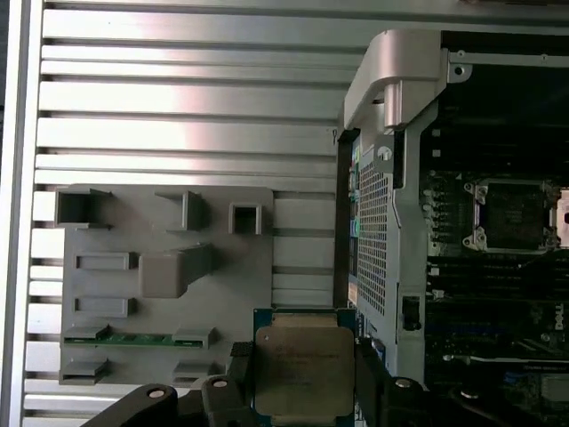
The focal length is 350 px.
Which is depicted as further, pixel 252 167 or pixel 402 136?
pixel 252 167

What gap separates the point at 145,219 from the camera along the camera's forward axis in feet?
1.209

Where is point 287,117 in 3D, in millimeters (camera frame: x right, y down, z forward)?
(5, -107, 380)

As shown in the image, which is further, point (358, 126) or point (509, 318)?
point (509, 318)

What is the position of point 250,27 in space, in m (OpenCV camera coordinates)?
(-0.035, -0.207, 0.383)

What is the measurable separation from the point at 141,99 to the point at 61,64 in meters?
0.097

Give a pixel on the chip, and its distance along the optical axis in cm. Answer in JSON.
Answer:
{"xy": [302, 370], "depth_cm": 15.0}

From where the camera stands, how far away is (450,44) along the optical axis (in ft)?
0.682

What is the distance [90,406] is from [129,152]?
0.272 m

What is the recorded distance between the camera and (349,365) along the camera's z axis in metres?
0.150

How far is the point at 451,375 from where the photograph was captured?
0.297 m

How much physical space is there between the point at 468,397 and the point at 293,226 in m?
0.278

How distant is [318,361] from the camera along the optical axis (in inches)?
5.90

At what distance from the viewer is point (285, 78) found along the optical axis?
0.381 metres

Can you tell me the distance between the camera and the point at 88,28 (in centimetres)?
38.2

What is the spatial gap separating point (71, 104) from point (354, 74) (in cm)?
30.8

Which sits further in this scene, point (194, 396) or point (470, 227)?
point (470, 227)

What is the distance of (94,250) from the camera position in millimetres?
366
